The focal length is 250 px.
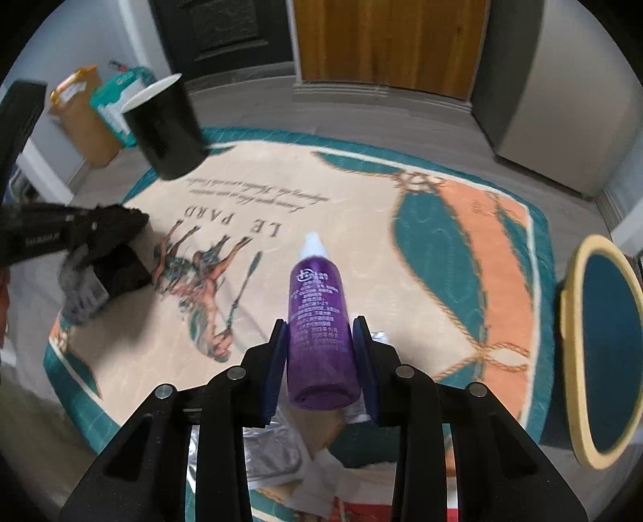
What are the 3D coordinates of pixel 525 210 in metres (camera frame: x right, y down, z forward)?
(0.212, -0.057, 0.189)

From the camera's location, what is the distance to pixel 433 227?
19.4 centimetres

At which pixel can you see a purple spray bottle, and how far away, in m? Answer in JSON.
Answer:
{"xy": [320, 321], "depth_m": 0.111}

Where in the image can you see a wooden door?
[390,44]

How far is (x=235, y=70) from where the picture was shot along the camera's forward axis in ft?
3.383

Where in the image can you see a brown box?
(84, 117)

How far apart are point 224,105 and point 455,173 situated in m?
1.023

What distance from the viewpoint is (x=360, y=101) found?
2.391ft

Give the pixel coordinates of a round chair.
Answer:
[607, 349]

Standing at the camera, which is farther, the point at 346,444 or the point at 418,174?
the point at 418,174

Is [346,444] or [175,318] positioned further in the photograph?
[175,318]

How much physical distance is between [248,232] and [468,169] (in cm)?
63.0

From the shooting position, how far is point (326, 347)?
9.7 cm

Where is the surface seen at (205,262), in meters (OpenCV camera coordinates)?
(-0.099, -0.002, 0.194)

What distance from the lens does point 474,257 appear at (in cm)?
17.7

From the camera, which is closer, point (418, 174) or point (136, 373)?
point (136, 373)

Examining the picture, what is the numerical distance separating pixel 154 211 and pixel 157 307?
12.1 cm

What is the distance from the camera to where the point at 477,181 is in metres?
0.211

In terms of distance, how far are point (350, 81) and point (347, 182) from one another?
70.8 cm

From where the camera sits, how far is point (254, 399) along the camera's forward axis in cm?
6.9

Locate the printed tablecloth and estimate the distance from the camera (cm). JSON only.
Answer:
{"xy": [402, 224], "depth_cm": 19.8}

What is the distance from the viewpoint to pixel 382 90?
675mm

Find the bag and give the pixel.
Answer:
(82, 292)
